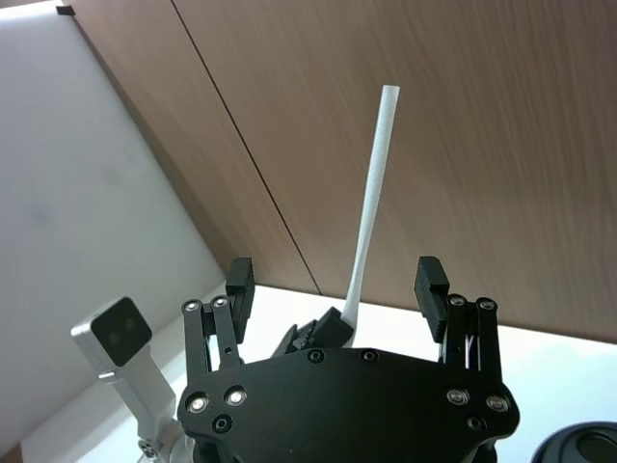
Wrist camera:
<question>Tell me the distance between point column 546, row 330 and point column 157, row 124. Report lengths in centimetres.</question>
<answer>71.7 centimetres</answer>
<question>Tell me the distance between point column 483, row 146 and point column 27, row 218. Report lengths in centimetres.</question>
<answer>77.6 centimetres</answer>
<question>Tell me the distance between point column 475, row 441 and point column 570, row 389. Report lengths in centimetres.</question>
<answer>36.3 centimetres</answer>
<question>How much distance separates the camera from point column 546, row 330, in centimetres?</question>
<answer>40.2 centimetres</answer>
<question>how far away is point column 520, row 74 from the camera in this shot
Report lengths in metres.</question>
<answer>0.297 metres</answer>
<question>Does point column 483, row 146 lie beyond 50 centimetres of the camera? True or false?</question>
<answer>false</answer>
